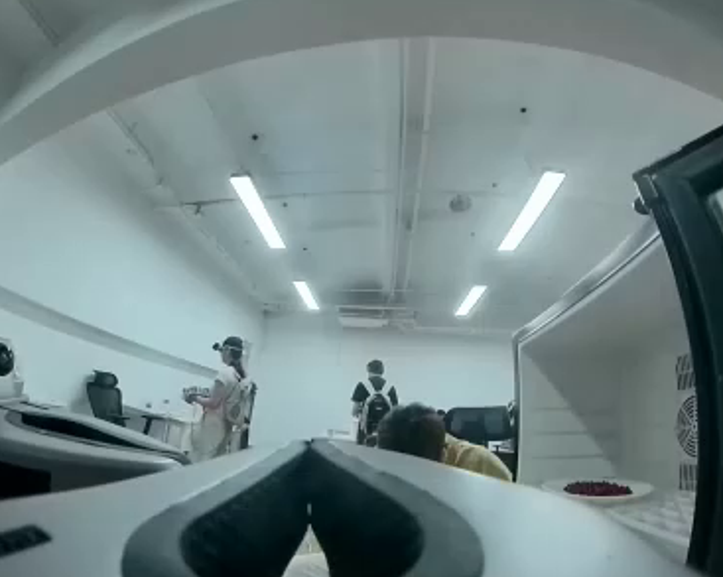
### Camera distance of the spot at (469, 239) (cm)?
About 416.3 cm

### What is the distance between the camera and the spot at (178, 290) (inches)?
About 130.6 in

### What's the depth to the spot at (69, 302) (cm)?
About 182.3 cm

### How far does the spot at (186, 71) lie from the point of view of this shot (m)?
About 0.829 m

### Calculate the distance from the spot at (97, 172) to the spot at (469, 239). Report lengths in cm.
About 453.5 cm

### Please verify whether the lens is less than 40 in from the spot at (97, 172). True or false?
False

